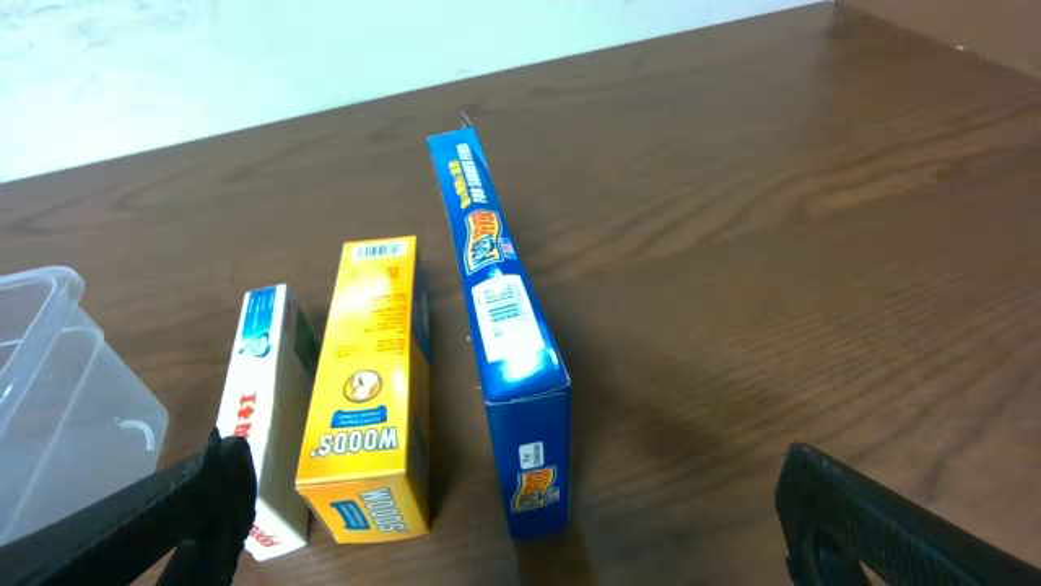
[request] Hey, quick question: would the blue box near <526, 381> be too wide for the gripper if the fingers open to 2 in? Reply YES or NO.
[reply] NO
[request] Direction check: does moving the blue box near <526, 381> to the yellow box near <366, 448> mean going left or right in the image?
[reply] left
